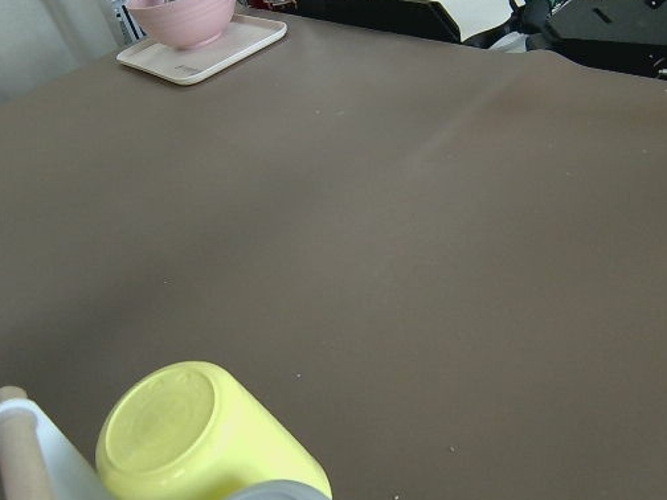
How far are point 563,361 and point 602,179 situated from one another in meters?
0.203

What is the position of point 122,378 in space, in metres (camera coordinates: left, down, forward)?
(0.167, 0.102, 0.483)

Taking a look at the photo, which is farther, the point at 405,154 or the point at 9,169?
the point at 9,169

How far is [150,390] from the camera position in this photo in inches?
9.11

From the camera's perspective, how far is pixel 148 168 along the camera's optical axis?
76.6cm

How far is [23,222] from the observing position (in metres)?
0.741

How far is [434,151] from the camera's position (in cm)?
62.6

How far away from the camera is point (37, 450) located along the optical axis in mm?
210

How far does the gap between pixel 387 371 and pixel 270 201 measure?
0.269 m

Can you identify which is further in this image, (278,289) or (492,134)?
(492,134)

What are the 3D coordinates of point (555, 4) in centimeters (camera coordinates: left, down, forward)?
(-33.6, -37.2, 92.8)

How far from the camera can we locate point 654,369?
36.9cm

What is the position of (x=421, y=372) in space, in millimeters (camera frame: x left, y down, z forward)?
(-59, 83, 412)

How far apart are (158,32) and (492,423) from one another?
0.928 m

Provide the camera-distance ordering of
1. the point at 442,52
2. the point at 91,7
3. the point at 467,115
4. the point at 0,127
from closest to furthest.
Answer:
1. the point at 467,115
2. the point at 442,52
3. the point at 0,127
4. the point at 91,7

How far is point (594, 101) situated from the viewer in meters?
0.620

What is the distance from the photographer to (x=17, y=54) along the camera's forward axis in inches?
64.79

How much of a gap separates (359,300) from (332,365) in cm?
6.5

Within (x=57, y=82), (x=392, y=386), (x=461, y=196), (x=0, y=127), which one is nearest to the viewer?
(x=392, y=386)

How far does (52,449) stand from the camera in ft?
0.763

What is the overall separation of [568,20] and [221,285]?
52.7cm

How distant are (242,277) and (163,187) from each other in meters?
0.231

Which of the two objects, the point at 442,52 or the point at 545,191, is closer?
the point at 545,191
